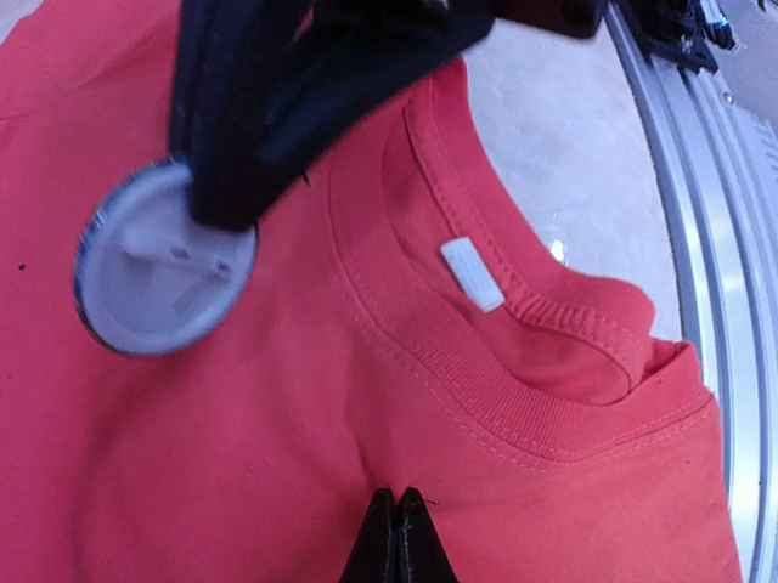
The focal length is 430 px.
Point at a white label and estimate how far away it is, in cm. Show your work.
Position in the image: (472, 275)
Opposite edges: (452, 241), (493, 309)
Apparent size = √((493 − 452)² + (309 − 241)²) = 79 px
Actual size ≈ 2.7 cm
Depth = focal length × actual size ÷ apparent size = 430 × 2.7 ÷ 79 = 14.7 cm
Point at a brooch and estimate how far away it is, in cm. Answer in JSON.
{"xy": [146, 279], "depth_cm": 7.3}
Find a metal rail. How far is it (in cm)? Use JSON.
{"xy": [717, 243], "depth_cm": 16.5}
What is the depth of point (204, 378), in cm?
12.7
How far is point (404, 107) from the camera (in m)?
0.16
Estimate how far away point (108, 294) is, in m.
0.07
